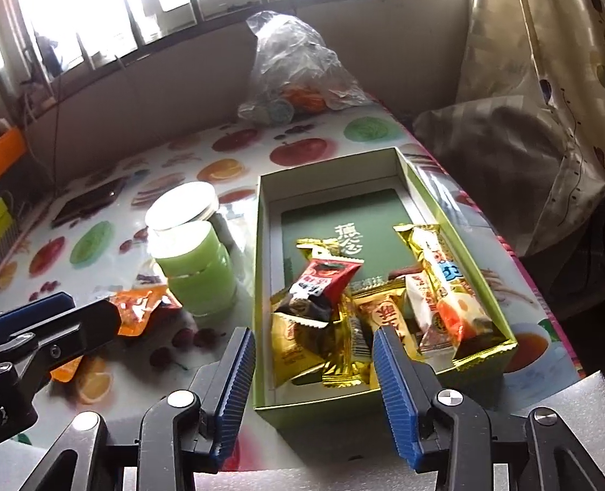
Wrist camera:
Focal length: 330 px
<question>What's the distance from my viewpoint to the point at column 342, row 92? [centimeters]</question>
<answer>48.3</answer>
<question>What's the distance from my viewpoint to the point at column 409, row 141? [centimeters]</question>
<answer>40.8</answer>
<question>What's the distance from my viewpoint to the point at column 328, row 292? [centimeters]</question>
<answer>20.3</answer>
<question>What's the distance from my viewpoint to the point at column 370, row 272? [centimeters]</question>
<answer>25.5</answer>
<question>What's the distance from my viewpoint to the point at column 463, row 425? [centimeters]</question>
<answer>6.3</answer>
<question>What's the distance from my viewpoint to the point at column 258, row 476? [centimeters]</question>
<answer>15.6</answer>
